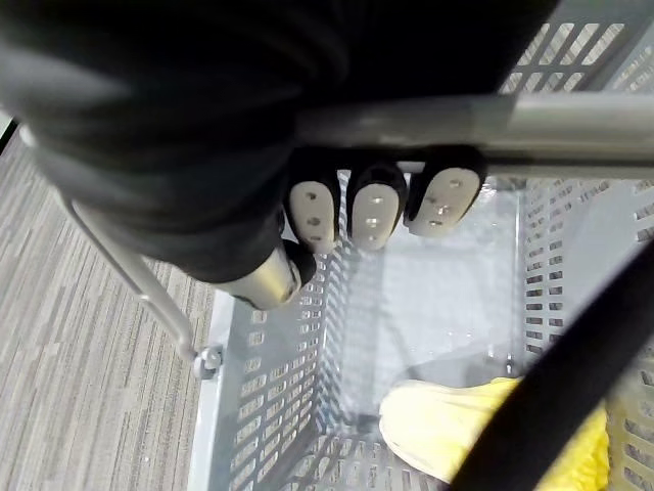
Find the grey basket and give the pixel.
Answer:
(260,408)

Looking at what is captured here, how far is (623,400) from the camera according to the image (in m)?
0.17

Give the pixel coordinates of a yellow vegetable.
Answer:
(449, 430)

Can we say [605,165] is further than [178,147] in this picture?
Yes

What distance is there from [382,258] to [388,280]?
0.03 metres

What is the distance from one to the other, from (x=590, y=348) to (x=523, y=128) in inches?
2.02

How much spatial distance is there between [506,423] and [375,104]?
0.09 meters

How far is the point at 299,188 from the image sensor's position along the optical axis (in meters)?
0.08

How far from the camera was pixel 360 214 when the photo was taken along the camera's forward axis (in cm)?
8.9

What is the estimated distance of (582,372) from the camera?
71 mm

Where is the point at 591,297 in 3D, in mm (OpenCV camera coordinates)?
(173, 25, 194)

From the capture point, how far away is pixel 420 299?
35.7 centimetres

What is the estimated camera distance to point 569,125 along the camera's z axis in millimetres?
63

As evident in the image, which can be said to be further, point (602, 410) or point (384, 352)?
point (384, 352)

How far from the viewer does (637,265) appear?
6.4 centimetres

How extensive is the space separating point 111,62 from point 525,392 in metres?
0.11

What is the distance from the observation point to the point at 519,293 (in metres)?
0.33

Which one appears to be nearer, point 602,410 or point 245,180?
point 245,180

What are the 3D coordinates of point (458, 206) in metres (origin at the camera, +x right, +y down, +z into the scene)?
(0.038, -0.014, 0.084)
